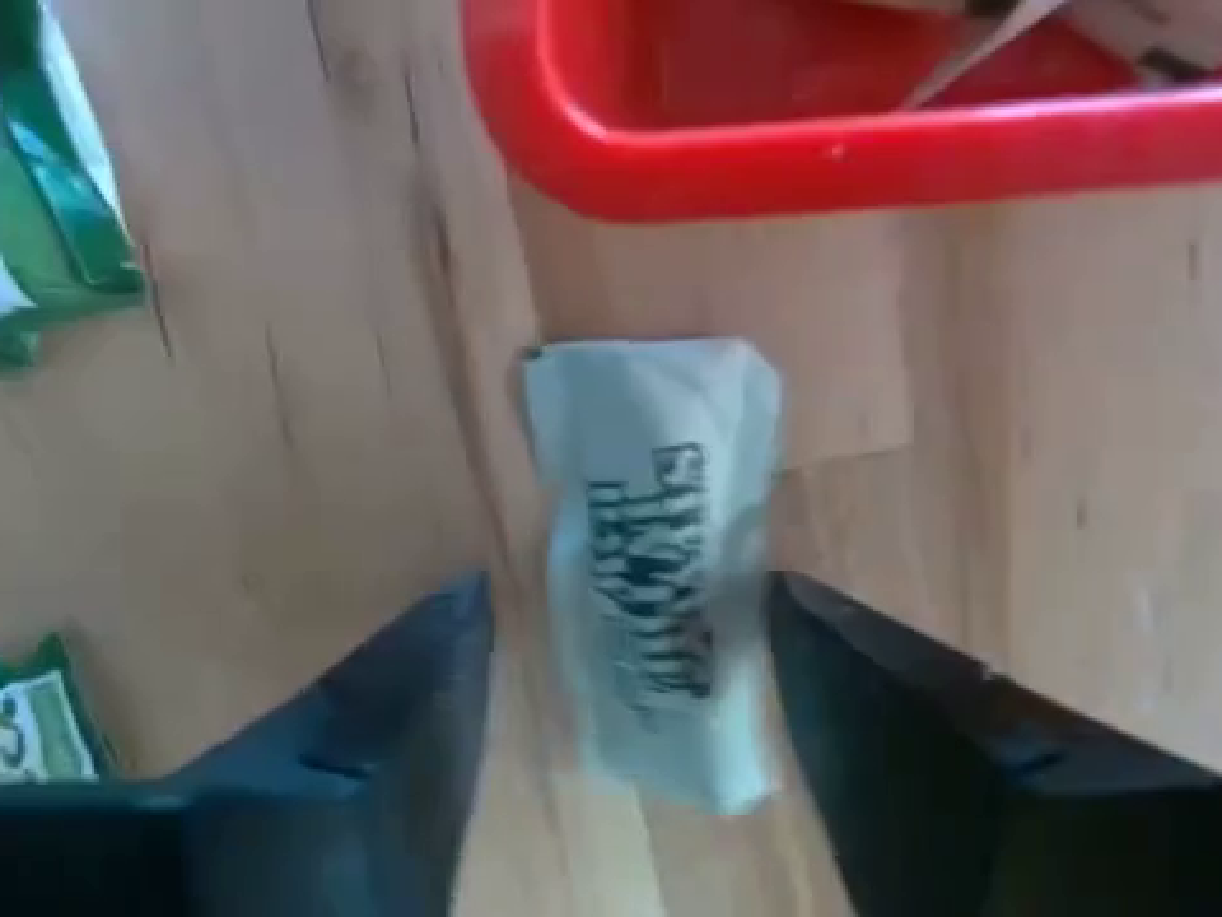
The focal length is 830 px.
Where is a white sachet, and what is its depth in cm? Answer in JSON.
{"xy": [655, 566], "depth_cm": 10.5}
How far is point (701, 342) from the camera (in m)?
0.098
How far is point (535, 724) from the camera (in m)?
0.110
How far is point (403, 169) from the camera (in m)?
0.095
